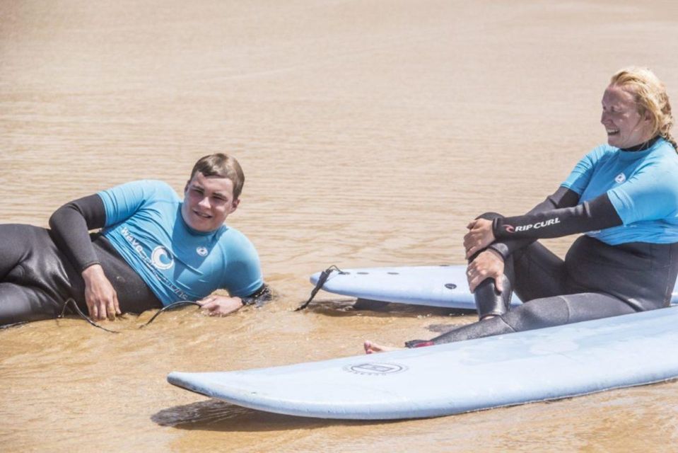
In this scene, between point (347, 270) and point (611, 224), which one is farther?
point (347, 270)

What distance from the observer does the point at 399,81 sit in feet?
115

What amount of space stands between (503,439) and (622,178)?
7.58 ft

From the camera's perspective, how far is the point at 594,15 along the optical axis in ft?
183

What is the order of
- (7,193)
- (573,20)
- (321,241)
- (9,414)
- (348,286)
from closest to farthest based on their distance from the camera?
(9,414) < (348,286) < (321,241) < (7,193) < (573,20)

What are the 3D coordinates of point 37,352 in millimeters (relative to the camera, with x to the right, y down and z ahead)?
(-1250, 524, 8805)

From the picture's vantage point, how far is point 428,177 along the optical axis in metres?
19.6

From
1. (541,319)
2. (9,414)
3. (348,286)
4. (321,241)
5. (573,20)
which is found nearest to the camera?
(9,414)

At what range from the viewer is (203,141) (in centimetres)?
2327

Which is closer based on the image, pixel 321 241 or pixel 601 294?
pixel 601 294

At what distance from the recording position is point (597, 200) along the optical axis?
8.34 meters

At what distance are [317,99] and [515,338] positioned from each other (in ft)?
74.7

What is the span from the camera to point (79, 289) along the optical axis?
380 inches

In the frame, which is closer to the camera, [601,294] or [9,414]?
[9,414]

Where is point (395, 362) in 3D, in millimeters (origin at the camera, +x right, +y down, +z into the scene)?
(202, 483, 7566)

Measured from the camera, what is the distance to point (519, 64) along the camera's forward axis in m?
39.6

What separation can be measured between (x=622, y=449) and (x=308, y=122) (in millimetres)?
19962

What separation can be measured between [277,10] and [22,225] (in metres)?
47.4

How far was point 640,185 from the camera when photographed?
8211 mm

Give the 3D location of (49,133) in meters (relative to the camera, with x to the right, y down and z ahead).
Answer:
(-3.23, -1.04, 23.72)

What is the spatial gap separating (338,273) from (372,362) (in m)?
3.55

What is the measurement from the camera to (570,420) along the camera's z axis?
22.8 feet

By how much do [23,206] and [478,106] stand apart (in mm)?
14477
